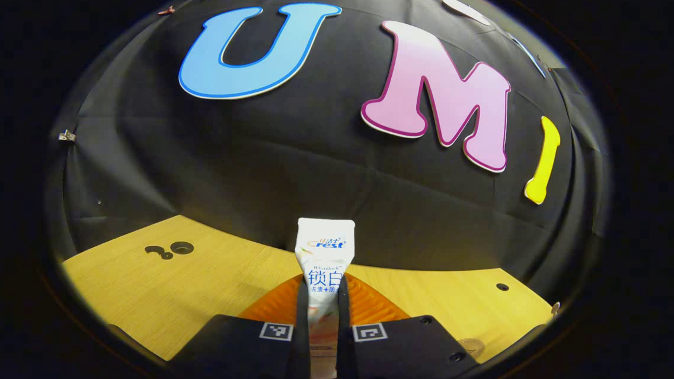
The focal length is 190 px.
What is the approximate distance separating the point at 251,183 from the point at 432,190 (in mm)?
336

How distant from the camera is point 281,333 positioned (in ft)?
0.18

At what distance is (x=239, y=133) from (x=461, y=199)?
1.458 ft

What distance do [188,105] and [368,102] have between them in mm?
351

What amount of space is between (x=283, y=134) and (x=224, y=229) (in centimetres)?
29.0

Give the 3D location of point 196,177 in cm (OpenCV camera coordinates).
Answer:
(-30.1, -3.0, 32.6)

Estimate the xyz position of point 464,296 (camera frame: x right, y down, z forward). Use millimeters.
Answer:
(306, 283, 300)

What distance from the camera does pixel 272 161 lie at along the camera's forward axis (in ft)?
1.02

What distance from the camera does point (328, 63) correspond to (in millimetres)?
248

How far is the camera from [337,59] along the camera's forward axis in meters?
0.25

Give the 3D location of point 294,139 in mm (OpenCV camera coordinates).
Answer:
(-69, -94, 295)

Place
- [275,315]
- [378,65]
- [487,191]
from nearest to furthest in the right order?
[275,315]
[378,65]
[487,191]

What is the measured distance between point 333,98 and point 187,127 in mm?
301

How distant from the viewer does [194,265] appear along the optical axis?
0.798 ft

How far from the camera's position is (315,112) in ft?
0.92

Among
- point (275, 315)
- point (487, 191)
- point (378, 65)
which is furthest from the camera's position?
point (487, 191)

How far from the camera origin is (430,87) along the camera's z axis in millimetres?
256

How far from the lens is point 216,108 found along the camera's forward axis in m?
0.27

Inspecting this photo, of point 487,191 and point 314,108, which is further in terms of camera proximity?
point 487,191

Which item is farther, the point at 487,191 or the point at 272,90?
the point at 487,191

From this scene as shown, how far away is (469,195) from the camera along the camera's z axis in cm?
32.0

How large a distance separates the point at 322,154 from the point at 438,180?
0.21 meters

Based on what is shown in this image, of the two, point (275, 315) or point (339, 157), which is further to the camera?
point (339, 157)
